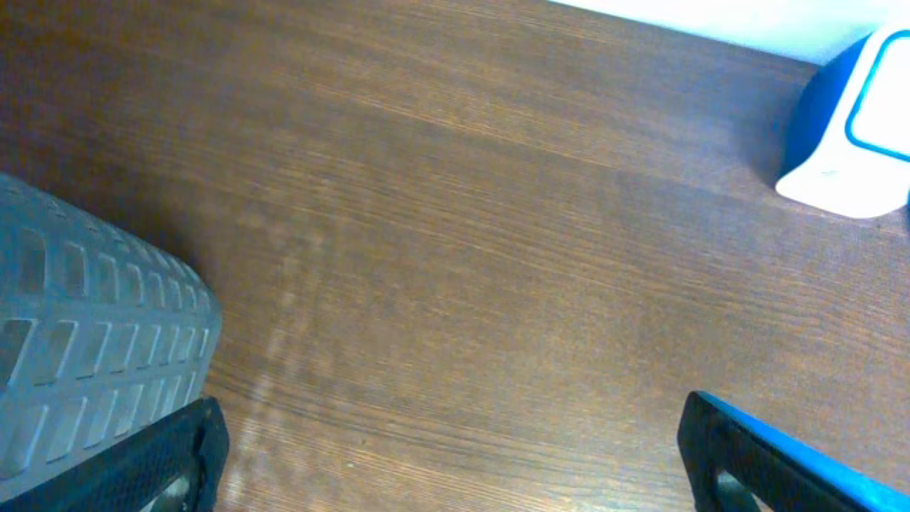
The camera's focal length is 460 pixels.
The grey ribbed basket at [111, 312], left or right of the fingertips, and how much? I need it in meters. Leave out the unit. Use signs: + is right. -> -0.169
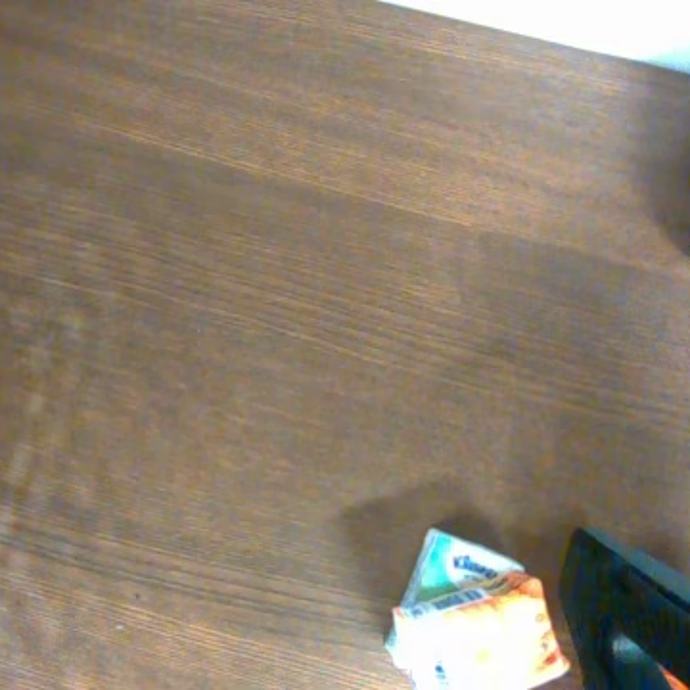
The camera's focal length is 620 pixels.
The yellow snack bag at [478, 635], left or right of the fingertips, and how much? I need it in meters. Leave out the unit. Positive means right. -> +0.108
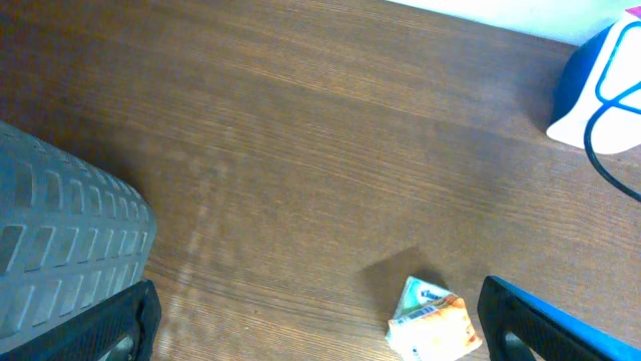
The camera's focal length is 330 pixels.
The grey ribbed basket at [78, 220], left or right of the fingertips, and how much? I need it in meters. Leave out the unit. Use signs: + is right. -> -0.168
